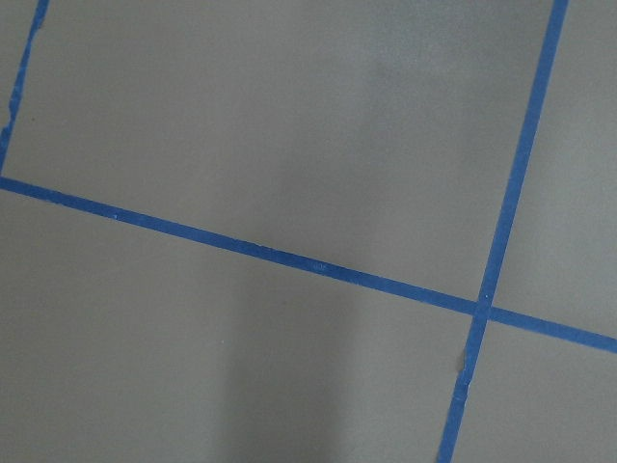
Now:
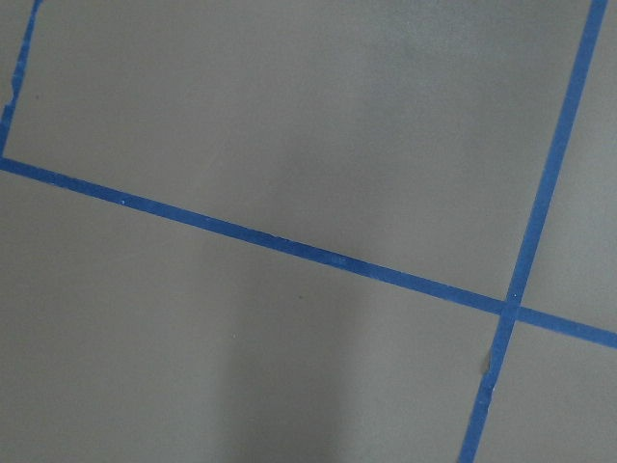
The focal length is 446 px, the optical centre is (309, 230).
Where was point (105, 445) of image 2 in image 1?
[101, 450]
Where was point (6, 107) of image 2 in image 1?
[4, 129]
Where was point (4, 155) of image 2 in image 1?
[2, 174]
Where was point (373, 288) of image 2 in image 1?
[353, 293]
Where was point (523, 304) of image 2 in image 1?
[494, 304]
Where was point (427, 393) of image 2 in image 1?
[407, 391]
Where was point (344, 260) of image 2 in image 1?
[326, 267]
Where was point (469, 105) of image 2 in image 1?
[439, 119]
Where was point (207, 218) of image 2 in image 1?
[196, 230]
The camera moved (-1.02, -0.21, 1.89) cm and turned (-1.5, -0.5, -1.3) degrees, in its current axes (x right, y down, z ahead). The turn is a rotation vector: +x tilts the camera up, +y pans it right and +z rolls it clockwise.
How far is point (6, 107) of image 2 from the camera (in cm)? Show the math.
Same point in image 1: (4, 129)
Lens distortion: small
With the camera's turn undone = (4, 129) rotated by (1.5, 0.5, 1.3) degrees = (10, 110)
Shift in x = 10 - 6 = 4 px, too small to triangulate
Depth by eye ≈ 34.3 cm
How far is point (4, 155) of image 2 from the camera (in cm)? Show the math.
Same point in image 1: (2, 174)
Lens distortion: small
With the camera's turn undone = (2, 174) rotated by (1.5, 0.5, 1.3) degrees = (8, 156)
Shift in x = 8 - 4 = 4 px, too small to triangulate
Depth by eye ≈ 34.3 cm
